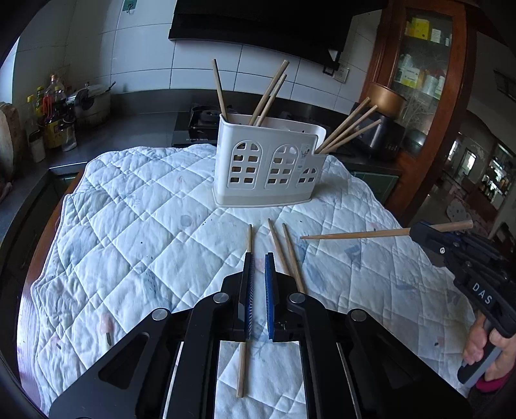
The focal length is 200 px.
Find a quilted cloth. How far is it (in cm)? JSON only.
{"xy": [144, 239], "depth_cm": 24.4}
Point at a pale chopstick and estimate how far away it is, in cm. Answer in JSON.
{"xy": [282, 69], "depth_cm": 19.1}
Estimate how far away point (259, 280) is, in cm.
23.6
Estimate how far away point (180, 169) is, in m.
0.40
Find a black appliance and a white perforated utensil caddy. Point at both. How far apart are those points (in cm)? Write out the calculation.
Black appliance: pixel (382, 140), depth ~ 79.7 cm
White perforated utensil caddy: pixel (267, 165), depth ~ 30.2 cm
Gap across the image ~ 64.2 cm
Depth gap = 79.7 - 30.2 = 49.5 cm
Total distance = sqrt(gap across the image**2 + depth gap**2) = sqrt(64.2**2 + 49.5**2) = 81.1 cm
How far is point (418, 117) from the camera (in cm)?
79.1
